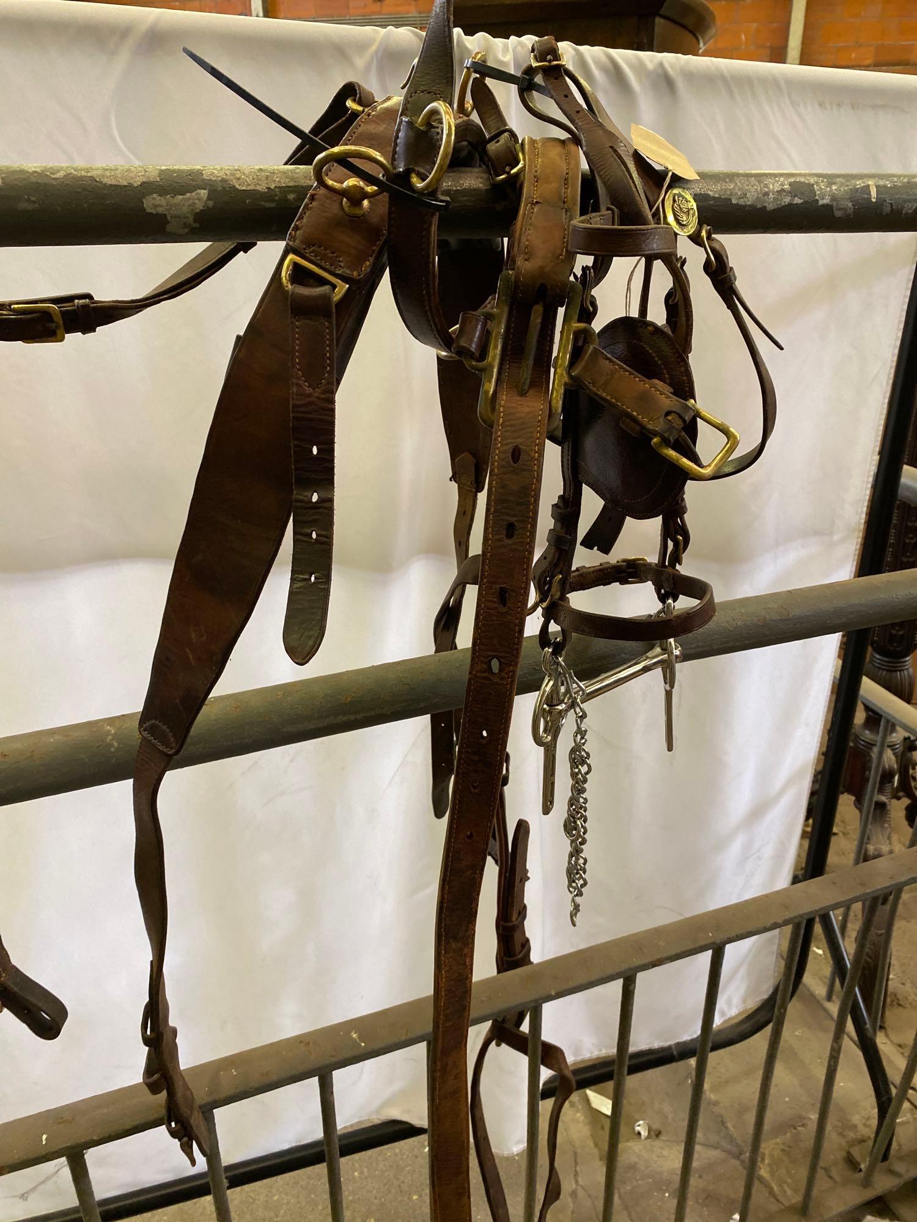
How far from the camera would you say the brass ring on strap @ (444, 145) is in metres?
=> 0.651 meters
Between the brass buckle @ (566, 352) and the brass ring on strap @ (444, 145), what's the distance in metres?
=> 0.169 meters
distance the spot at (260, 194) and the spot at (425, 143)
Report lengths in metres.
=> 0.133 meters
